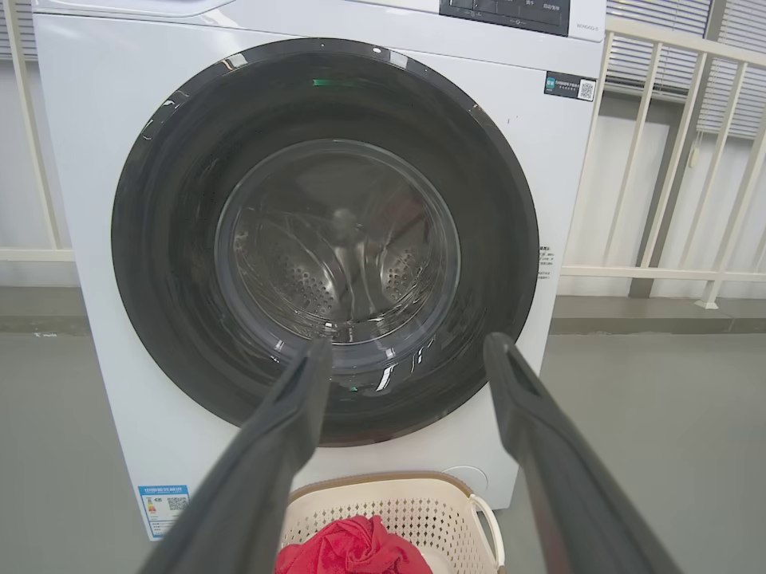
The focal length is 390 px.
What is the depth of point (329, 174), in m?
0.466
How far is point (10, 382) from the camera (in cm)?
99.1
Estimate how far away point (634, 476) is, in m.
0.849
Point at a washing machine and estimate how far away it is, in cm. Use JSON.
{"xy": [320, 148], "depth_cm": 44.6}
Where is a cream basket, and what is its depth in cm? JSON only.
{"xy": [426, 505], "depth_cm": 62.7}
